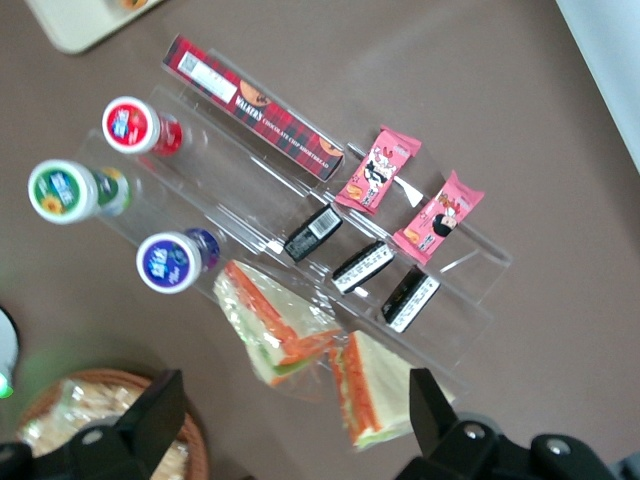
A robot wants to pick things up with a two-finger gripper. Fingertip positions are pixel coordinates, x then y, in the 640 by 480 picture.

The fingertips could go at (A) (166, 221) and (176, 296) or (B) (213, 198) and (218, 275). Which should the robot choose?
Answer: A

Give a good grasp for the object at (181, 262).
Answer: [[163, 222], [194, 293]]

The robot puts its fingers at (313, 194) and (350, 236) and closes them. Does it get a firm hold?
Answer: Yes

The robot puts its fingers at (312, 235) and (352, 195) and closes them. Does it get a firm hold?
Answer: No

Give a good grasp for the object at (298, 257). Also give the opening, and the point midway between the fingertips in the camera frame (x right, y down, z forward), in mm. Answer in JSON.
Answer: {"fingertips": [[299, 214], [329, 247]], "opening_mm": 53, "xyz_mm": [-12, -11, 460]}

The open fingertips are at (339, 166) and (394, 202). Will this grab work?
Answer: No

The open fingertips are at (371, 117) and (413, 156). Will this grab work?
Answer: No

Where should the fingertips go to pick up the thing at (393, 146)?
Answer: [[360, 151], [390, 194]]

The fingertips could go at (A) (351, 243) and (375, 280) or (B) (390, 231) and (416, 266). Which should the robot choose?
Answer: A

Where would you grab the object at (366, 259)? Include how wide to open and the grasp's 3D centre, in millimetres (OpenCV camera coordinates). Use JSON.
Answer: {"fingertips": [[348, 245], [374, 280]], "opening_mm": 53, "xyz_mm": [45, 27, 465]}

